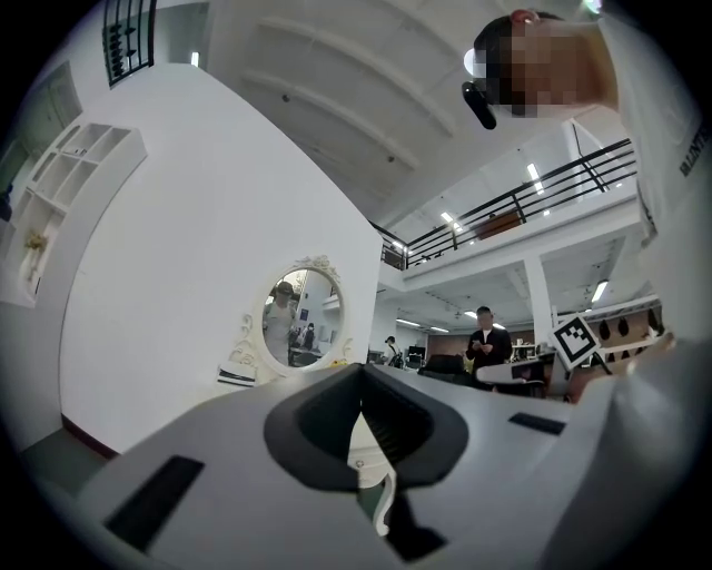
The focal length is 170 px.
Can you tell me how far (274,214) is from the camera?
0.931 m

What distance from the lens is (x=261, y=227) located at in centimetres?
87.3

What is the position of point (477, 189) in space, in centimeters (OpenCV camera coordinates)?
(322.9, -254.5, 363.5)

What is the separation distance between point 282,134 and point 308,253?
116.0 centimetres

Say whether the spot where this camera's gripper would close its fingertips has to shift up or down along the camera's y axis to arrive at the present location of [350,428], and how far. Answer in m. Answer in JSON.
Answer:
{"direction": "down", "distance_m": 0.038}

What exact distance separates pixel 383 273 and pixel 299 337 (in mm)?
2665

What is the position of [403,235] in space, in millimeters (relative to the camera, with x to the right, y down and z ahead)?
(1635, -1759, 5868)

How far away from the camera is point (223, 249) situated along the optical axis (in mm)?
735

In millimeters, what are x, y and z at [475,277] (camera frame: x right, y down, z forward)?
(1939, -101, 2455)

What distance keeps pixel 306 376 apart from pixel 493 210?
12.843ft

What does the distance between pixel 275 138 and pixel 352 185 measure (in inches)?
171.39

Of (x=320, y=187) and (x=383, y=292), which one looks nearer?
(x=320, y=187)

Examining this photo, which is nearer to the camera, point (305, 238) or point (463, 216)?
point (305, 238)

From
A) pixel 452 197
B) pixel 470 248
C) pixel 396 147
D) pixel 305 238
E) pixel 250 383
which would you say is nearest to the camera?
pixel 250 383

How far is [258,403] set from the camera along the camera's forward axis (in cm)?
5.6

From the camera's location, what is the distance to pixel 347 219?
1.253 meters

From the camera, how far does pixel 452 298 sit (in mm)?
3977

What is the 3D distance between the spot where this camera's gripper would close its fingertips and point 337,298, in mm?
964

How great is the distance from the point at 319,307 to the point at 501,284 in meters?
3.742

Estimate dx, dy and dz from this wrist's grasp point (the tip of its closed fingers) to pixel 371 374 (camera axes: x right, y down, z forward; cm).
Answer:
(0.0, 0.2, -1.5)

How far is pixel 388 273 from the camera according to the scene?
11.306 feet

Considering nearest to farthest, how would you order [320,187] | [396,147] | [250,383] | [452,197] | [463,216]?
[250,383] → [320,187] → [463,216] → [396,147] → [452,197]

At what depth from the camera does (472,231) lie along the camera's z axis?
283.5cm

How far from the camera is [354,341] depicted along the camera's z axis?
106.3cm

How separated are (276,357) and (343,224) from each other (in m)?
0.991

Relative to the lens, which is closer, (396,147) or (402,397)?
(402,397)

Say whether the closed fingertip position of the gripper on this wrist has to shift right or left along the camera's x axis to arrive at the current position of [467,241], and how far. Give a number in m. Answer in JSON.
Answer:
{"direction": "right", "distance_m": 2.063}
